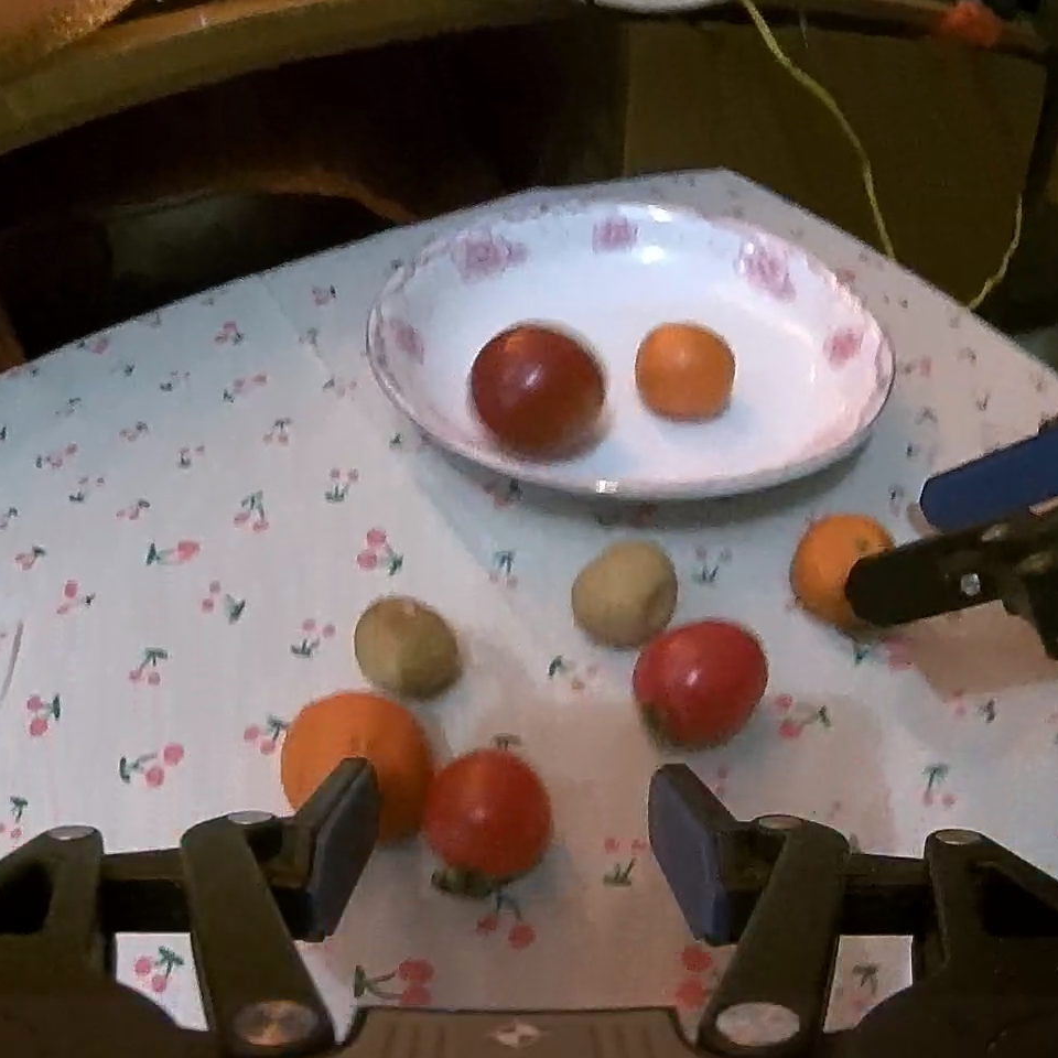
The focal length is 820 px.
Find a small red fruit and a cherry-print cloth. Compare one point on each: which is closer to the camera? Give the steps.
Small red fruit: pixel (701, 677), depth ≈ 18.8 cm
Cherry-print cloth: pixel (88, 602), depth ≈ 23.3 cm
Depths: 18.8 < 23.3
Answer: small red fruit
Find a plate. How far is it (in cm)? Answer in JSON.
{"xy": [603, 273], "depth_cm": 32.6}
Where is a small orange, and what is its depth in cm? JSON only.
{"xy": [682, 363], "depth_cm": 25.8}
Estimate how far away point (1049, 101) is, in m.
0.527
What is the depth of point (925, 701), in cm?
20.5
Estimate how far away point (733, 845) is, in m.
0.102
